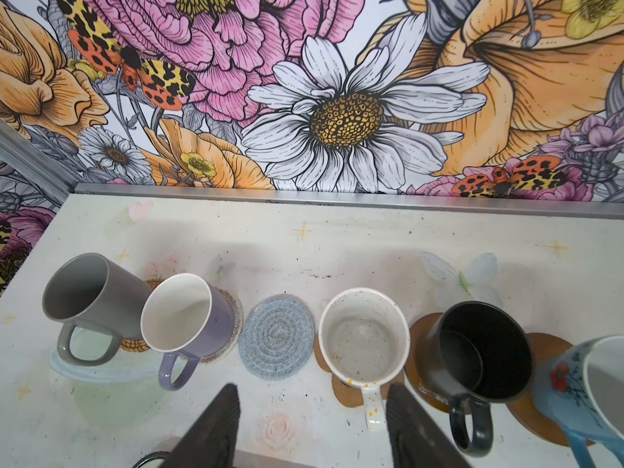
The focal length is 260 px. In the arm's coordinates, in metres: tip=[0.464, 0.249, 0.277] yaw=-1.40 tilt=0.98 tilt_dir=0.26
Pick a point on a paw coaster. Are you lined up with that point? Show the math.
Paw coaster: pixel (344, 393)
Where the gripper would land, going straight down: (339, 401)
Gap right in the picture ≈ 0.008 m
Gap up in the picture ≈ 0.009 m
Picture right, in the arm's axes = (cos(yaw), sin(yaw)) = (cos(-1.40), sin(-1.40)) = (0.170, -0.985)
Picture up, in the arm's axes = (-sin(yaw), cos(yaw)) = (0.985, 0.170)
Move = gap right × picture right + gap up × picture up = 0.008 × (0.170, -0.985) + 0.009 × (0.985, 0.170) = (0.010, -0.006) m
Target = tip + move = (0.464, 0.249) + (0.010, -0.006) = (0.474, 0.243) m
Length of the move = √(0.010² + (-0.006)²) = 0.012 m
Lined up (within 0.02 m)? 0.012 < 0.02, so yes
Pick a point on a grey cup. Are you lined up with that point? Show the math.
Grey cup: pixel (83, 295)
Where the gripper would land, going straight down: (339, 401)
Gap right in the picture ≈ -0.328 m
Gap up in the picture ≈ 0.120 m
Picture right, in the arm's axes = (cos(yaw), sin(yaw)) = (cos(-1.40), sin(-1.40)) = (0.170, -0.985)
Picture up, in the arm's axes = (-sin(yaw), cos(yaw)) = (0.985, 0.170)
Move = gap right × picture right + gap up × picture up = -0.328 × (0.170, -0.985) + 0.120 × (0.985, 0.170) = (0.062, 0.343) m
Target = tip + move = (0.464, 0.249) + (0.062, 0.343) = (0.526, 0.592) m
Length of the move = √(0.062² + 0.343²) = 0.349 m
Lined up (within 0.02 m)? 0.349 ≥ 0.02, so no
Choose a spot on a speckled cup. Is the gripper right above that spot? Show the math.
Speckled cup: pixel (363, 336)
Where the gripper would land, going straight down: (339, 401)
Gap right in the picture ≈ 0.036 m
Gap up in the picture ≈ 0.069 m
Picture right, in the arm's axes = (cos(yaw), sin(yaw)) = (cos(-1.40), sin(-1.40)) = (0.170, -0.985)
Picture up, in the arm's axes = (-sin(yaw), cos(yaw)) = (0.985, 0.170)
Move = gap right × picture right + gap up × picture up = 0.036 × (0.170, -0.985) + 0.069 × (0.985, 0.170) = (0.074, -0.024) m
Target = tip + move = (0.464, 0.249) + (0.074, -0.024) = (0.538, 0.225) m
Length of the move = √(0.074² + (-0.024)²) = 0.078 m
Lined up (within 0.02 m)? 0.078 ≥ 0.02, so no
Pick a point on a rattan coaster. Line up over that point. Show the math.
Rattan coaster: pixel (133, 345)
Where the gripper would land, going straight down: (339, 401)
Gap right in the picture ≈ -0.298 m
Gap up in the picture ≈ 0.072 m
Picture right, in the arm's axes = (cos(yaw), sin(yaw)) = (cos(-1.40), sin(-1.40)) = (0.170, -0.985)
Picture up, in the arm's axes = (-sin(yaw), cos(yaw)) = (0.985, 0.170)
Move = gap right × picture right + gap up × picture up = -0.298 × (0.170, -0.985) + 0.072 × (0.985, 0.170) = (0.020, 0.306) m
Target = tip + move = (0.464, 0.249) + (0.020, 0.306) = (0.484, 0.555) m
Length of the move = √(0.020² + 0.306²) = 0.307 m
Already lined up (within 0.02 m)? 0.307 ≥ 0.02, so no
